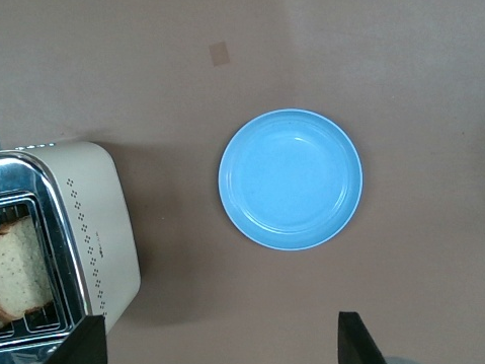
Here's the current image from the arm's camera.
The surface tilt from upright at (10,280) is 29 degrees.
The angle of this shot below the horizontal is 80 degrees.
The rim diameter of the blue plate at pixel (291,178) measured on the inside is 0.185 metres.
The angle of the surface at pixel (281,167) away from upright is 89 degrees.
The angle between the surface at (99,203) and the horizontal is 90 degrees.
